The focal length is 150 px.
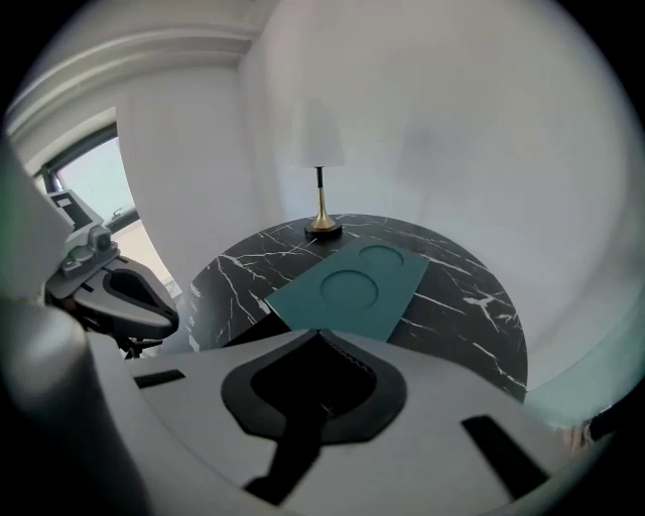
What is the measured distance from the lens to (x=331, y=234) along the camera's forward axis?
1.561ft

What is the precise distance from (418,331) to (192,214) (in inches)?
61.00

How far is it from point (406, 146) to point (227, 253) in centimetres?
70.0

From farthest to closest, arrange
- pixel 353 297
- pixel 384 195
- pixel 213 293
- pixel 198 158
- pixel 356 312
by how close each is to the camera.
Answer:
pixel 198 158 → pixel 384 195 → pixel 213 293 → pixel 353 297 → pixel 356 312

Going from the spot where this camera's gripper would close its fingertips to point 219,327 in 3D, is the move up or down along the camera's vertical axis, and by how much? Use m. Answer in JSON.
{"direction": "down", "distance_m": 0.075}

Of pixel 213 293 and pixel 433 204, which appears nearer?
pixel 213 293

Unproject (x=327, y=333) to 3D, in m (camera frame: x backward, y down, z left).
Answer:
(-0.099, 0.053, -0.003)

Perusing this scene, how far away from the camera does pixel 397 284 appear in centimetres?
20.1

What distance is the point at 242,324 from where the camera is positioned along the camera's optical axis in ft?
0.773

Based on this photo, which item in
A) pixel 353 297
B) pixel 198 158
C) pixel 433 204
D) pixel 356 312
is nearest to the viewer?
pixel 356 312

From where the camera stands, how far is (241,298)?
286 mm

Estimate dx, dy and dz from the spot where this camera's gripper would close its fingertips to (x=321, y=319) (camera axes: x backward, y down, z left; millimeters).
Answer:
(-59, 20, -6)

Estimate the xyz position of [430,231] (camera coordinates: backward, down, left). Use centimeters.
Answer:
(-47.4, -8.9, -38.4)

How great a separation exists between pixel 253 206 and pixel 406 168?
1363mm

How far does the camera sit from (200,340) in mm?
204

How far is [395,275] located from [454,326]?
0.471 ft

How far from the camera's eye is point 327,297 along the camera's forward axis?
195mm

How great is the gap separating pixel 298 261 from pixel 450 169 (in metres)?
0.542

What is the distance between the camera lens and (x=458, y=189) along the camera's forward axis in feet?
1.198

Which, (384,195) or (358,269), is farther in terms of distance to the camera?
(384,195)

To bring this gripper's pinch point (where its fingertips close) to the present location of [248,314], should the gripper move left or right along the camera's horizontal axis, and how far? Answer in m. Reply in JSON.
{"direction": "left", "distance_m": 0.129}

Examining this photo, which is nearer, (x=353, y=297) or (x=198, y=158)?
(x=353, y=297)

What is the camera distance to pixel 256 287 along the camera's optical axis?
311mm

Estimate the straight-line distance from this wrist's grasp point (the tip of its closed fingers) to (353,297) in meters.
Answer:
0.098

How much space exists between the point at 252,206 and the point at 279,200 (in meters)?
0.449

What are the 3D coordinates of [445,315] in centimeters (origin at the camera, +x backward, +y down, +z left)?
(-21.6, 10.5, -21.6)

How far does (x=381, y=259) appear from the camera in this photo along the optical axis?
0.830 ft
